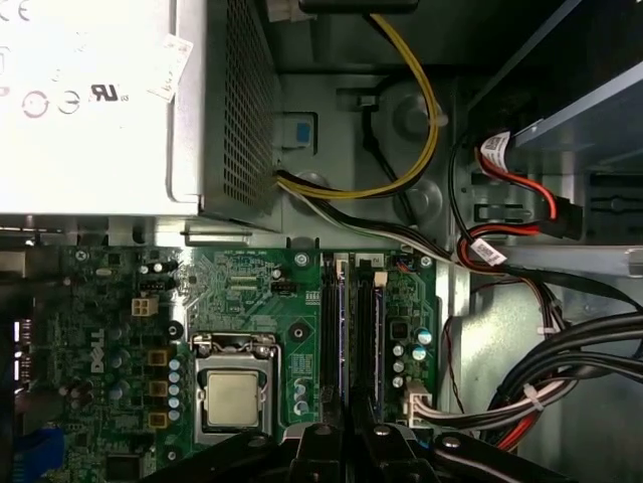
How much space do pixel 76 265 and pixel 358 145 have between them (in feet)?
0.61

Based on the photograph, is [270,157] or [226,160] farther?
[270,157]

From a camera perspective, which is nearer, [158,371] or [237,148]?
[237,148]

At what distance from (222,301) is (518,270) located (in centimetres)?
15.9

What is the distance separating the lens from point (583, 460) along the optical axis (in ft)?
0.82

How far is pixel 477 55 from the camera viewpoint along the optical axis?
20.9 cm

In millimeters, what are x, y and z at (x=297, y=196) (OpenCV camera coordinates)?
(-14, -31, 246)

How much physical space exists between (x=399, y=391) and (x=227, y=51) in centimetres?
19.0

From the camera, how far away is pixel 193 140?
3.67 inches

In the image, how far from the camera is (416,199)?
0.24m

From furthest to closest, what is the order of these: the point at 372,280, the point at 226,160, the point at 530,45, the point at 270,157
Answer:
the point at 372,280 → the point at 270,157 → the point at 530,45 → the point at 226,160

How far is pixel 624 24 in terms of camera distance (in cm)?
10.9

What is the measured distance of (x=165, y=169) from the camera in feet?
0.31

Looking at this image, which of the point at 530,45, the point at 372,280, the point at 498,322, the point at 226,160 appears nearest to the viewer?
the point at 226,160

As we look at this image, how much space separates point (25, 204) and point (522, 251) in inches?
6.42

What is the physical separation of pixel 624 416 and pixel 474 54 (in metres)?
0.24

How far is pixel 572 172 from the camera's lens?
0.750ft

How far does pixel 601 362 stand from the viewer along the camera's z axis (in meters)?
0.16

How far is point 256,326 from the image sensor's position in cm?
23.5

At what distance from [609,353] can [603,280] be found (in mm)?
33

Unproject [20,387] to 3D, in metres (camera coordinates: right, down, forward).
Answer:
(-0.174, 0.082, 0.229)

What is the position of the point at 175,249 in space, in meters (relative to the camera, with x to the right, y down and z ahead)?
(-0.087, 0.001, 0.238)

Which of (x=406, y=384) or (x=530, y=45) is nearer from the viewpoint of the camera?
(x=530, y=45)
